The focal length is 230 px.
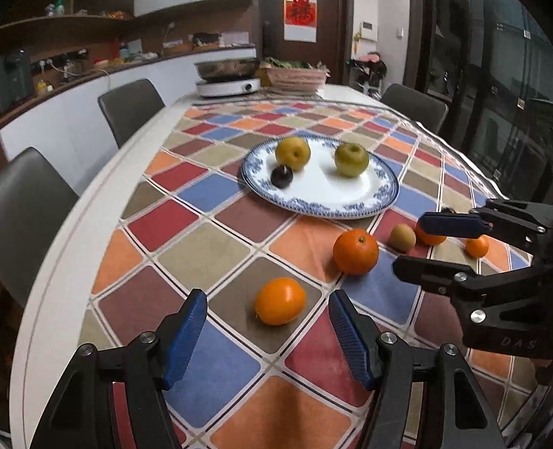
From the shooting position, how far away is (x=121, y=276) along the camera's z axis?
0.179 meters

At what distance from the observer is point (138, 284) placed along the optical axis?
6.87 inches

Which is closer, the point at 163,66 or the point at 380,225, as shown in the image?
the point at 380,225

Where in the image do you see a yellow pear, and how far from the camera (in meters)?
[292, 153], 0.286 meters

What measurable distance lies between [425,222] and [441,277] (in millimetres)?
71

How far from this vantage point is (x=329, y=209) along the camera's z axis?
0.783 ft

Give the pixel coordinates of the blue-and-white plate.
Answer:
(377, 200)

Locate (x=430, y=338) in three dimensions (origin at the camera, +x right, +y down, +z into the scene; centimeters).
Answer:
(13.0, 9.2, 14.1)

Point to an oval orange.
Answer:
(279,300)

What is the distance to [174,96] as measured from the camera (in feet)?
5.255

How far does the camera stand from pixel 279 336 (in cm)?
15.0

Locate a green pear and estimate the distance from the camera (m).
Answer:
(350, 160), 0.281 m

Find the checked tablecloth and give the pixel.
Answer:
[199, 250]

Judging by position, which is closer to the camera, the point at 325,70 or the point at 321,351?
the point at 321,351

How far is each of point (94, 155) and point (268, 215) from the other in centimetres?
111.5

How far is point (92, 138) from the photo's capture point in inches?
31.35

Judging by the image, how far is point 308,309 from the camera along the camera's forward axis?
0.547ft

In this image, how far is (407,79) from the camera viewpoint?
142.2 cm

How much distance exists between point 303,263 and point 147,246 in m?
0.156

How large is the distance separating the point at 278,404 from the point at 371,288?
0.121 meters

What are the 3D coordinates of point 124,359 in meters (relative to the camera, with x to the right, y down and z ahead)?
(-0.053, 0.047, 0.057)

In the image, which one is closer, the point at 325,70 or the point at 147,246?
the point at 147,246

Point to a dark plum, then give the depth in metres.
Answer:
(282, 176), 0.267 metres
